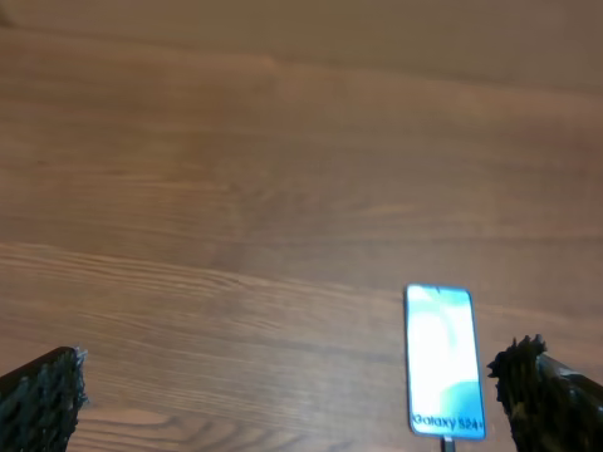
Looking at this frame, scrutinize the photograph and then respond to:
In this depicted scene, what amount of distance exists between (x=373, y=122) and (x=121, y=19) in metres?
0.425

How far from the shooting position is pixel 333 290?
482 mm

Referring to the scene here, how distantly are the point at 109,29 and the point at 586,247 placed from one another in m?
0.761

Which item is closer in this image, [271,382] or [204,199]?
[271,382]

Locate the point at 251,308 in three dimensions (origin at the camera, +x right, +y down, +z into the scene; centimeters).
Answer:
(-5.7, 9.4, 46.5)

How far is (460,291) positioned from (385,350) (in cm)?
11.7

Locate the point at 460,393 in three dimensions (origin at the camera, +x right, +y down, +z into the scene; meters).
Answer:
(0.167, 0.177, 0.436)

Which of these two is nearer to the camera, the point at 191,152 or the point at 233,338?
the point at 233,338

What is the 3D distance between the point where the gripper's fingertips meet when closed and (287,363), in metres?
0.364

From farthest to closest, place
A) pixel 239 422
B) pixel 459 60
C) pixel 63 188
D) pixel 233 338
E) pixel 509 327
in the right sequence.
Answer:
pixel 459 60, pixel 63 188, pixel 509 327, pixel 233 338, pixel 239 422

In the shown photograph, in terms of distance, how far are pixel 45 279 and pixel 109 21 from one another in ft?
1.377

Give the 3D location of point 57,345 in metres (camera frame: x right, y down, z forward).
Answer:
(-0.267, 0.131, 0.429)

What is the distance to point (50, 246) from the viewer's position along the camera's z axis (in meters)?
0.482

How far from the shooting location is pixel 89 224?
50.0cm

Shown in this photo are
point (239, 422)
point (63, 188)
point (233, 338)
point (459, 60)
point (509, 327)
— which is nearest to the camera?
point (239, 422)

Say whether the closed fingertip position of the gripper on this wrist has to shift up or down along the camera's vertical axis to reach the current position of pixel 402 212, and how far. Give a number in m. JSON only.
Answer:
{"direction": "up", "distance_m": 0.051}

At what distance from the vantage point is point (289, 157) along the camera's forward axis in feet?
1.857

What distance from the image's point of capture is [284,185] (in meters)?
0.545

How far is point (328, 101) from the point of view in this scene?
2.030ft

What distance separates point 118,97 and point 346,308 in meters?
0.452

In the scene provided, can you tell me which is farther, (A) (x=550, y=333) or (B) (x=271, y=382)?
(A) (x=550, y=333)

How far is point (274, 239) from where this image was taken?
1.663 feet

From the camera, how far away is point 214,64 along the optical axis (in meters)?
0.640

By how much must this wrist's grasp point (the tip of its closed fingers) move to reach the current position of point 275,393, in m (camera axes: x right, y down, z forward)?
(-0.021, 0.142, 0.331)

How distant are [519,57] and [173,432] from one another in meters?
0.684

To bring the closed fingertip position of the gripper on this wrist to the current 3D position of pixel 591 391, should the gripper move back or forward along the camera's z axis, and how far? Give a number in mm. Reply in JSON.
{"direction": "back", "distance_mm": 24}

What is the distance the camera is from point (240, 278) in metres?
0.481
